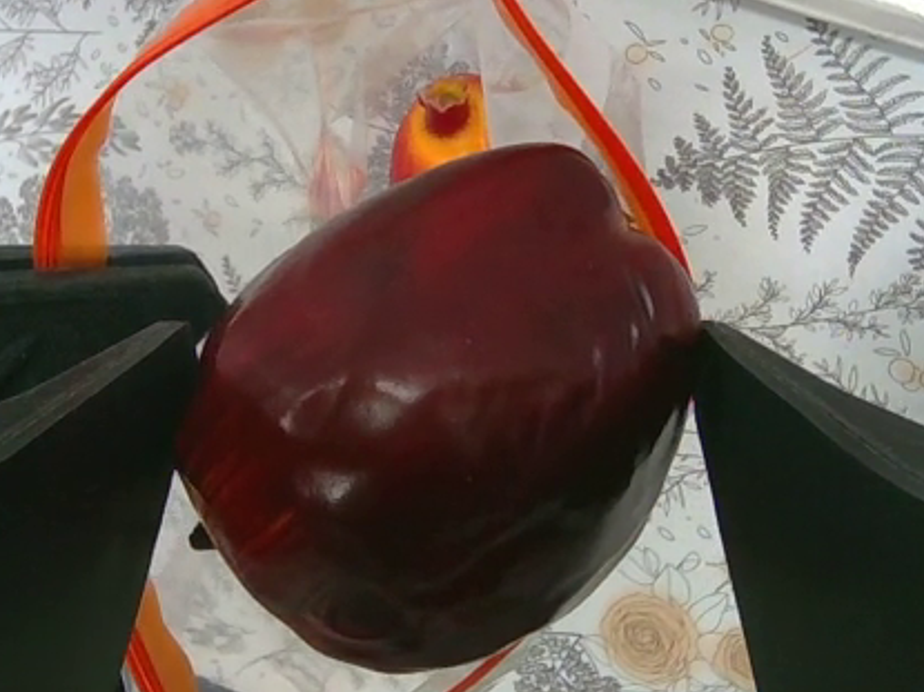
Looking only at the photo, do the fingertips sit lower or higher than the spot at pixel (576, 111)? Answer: lower
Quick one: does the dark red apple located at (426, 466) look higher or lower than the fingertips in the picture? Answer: lower
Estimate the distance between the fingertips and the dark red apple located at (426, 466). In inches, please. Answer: 1.5 in
